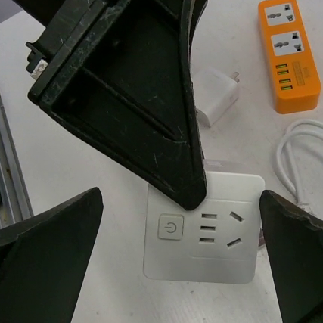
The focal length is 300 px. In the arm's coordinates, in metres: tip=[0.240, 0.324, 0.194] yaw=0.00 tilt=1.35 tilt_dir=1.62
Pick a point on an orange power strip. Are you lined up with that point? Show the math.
Orange power strip: pixel (290, 53)
Going straight down, the gripper lands at: (180, 197)
Error right in the image ≈ 0.093 m
Error up in the image ≈ 0.219 m
Image right, in the arm's axes = (cos(yaw), sin(yaw)) = (cos(0.00), sin(0.00)) = (1.000, 0.000)
Image up, in the arm's axes = (-sin(yaw), cos(yaw)) = (0.000, 1.000)
Move = error right × image right + error up × image up = 0.093 × (1.000, 0.000) + 0.219 × (0.000, 1.000) = (0.093, 0.219) m
Target = tip + move = (0.240, 0.324) + (0.093, 0.219) = (0.333, 0.543) m
Length of the move = √(0.093² + 0.219²) = 0.238 m
Lined up (within 0.02 m)? 0.238 ≥ 0.02, so no
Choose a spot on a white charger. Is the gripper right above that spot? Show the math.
White charger: pixel (215, 95)
Going straight down, the gripper lands at: (180, 197)
Error right in the image ≈ 0.004 m
Error up in the image ≈ 0.173 m
Image right, in the arm's axes = (cos(yaw), sin(yaw)) = (cos(0.00), sin(0.00)) = (1.000, 0.000)
Image up, in the arm's axes = (-sin(yaw), cos(yaw)) = (0.000, 1.000)
Move = error right × image right + error up × image up = 0.004 × (1.000, 0.000) + 0.173 × (0.000, 1.000) = (0.004, 0.173) m
Target = tip + move = (0.240, 0.324) + (0.004, 0.173) = (0.244, 0.497) m
Length of the move = √(0.004² + 0.173²) = 0.173 m
Lined up (within 0.02 m)? 0.173 ≥ 0.02, so no
